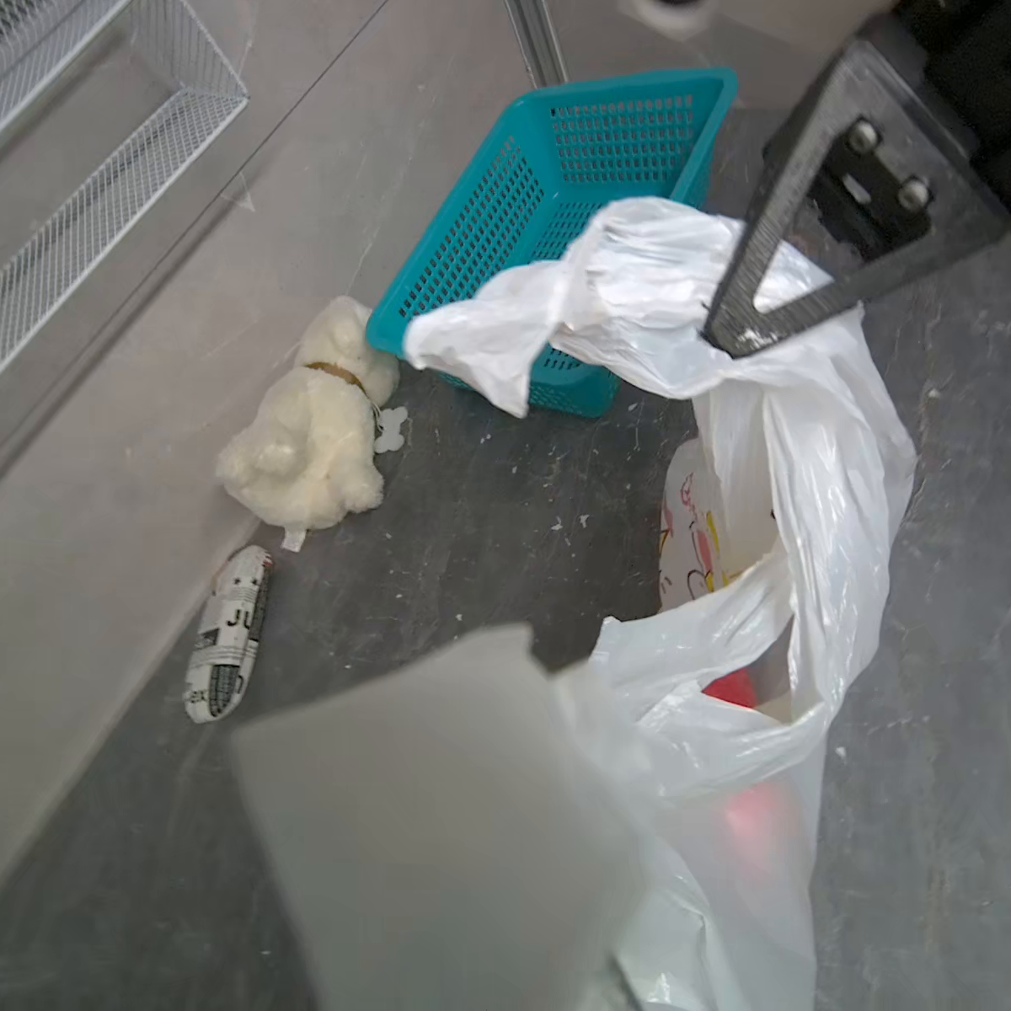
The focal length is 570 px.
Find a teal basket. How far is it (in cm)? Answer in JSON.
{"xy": [585, 145], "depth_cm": 64.4}
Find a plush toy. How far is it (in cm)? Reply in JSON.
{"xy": [276, 472], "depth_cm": 50.7}
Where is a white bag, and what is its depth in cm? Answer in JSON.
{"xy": [810, 451], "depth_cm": 17.8}
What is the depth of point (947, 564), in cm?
37.2
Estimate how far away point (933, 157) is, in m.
0.155
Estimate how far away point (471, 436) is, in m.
0.577
